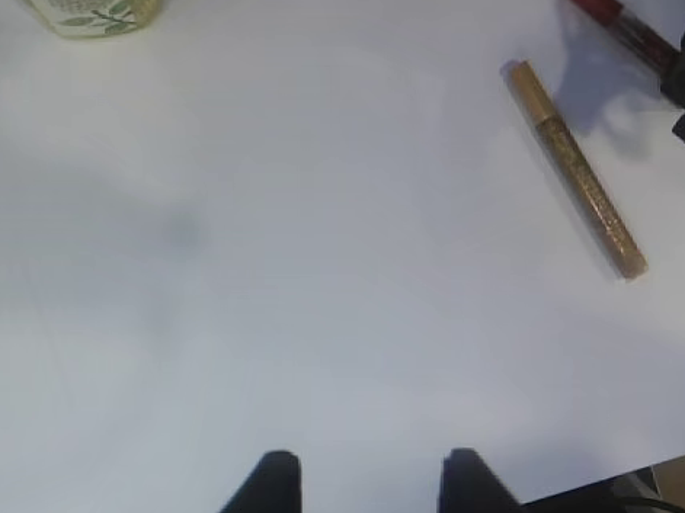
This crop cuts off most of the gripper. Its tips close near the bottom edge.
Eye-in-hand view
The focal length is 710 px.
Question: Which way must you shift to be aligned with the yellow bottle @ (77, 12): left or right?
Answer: left

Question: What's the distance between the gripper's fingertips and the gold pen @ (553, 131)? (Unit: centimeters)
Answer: 30.2 centimetres

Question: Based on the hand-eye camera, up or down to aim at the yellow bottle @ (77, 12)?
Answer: up

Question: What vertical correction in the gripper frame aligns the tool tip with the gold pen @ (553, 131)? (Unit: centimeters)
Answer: up by 2.7 centimetres

